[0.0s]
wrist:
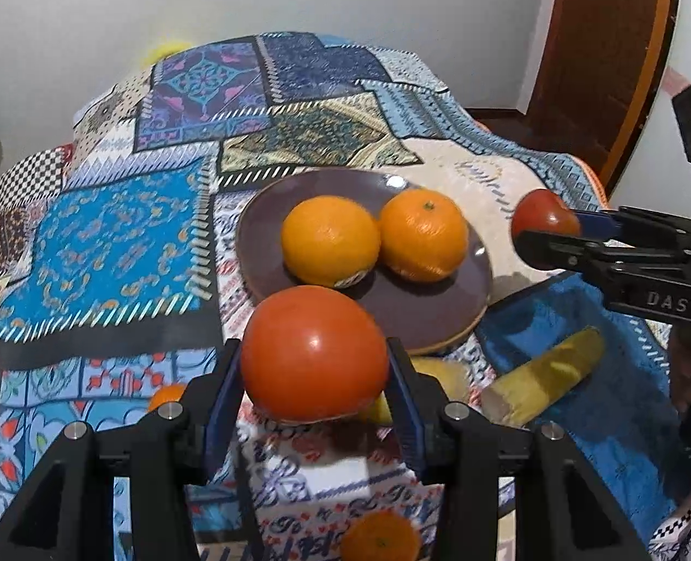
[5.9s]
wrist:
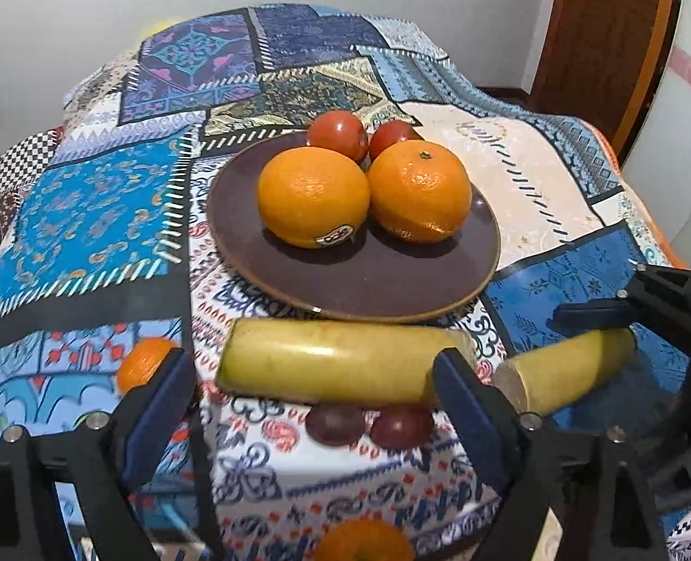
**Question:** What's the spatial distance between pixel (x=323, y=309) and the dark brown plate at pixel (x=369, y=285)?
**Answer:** 3.9 cm

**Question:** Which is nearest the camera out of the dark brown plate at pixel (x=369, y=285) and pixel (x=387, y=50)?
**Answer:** the dark brown plate at pixel (x=369, y=285)

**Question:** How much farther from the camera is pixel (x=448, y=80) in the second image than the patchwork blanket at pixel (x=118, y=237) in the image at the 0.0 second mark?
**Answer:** 21.6 cm

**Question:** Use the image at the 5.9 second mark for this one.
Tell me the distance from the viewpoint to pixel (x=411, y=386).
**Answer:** 13.0 cm

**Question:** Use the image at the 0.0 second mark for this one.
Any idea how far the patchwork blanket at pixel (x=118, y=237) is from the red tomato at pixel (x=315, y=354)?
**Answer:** 25.2 cm

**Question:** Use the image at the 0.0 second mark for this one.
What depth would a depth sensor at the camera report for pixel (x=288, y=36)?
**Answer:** 54.7 cm

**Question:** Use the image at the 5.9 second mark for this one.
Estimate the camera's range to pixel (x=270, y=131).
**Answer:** 30.1 cm

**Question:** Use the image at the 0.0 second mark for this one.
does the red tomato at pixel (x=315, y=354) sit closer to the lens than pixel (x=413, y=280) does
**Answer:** yes

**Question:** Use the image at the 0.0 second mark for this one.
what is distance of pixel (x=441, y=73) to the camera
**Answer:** 153.3 cm

